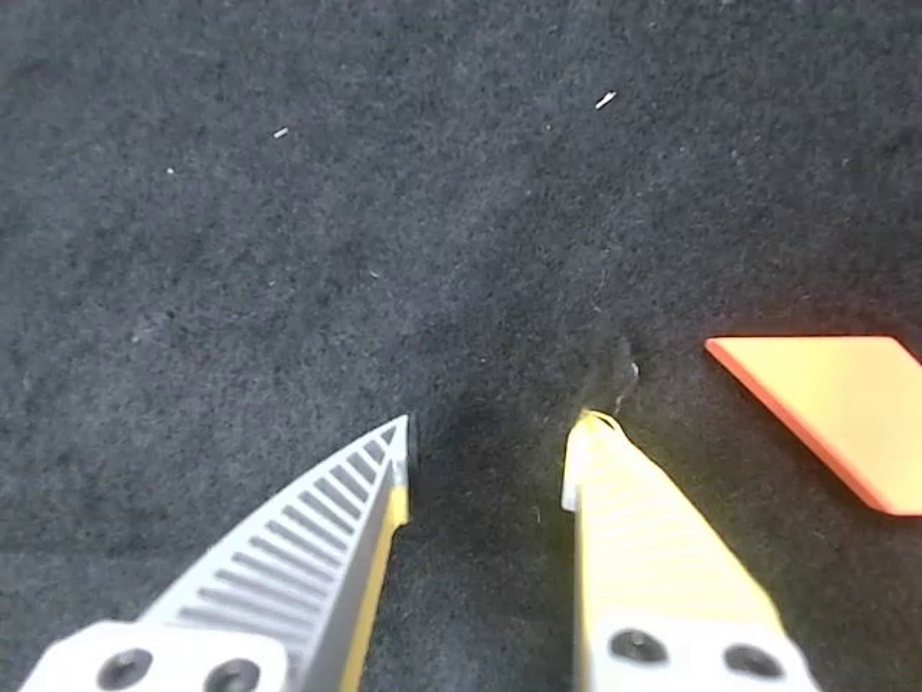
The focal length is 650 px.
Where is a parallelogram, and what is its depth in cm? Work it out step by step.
Position in the image: (843, 411)
Opposite edges: (801, 440), (897, 342)
Size in pixels = sqrt((897 - 801)**2 + (440 - 342)**2) = 137 px
True size ~ 2.6 cm
Depth = focal length * true size / size in pixels = 650 * 2.6 / 137 = 12.3 cm
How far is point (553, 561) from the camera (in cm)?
13.5
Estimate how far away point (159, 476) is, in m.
0.14
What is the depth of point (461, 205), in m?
0.13
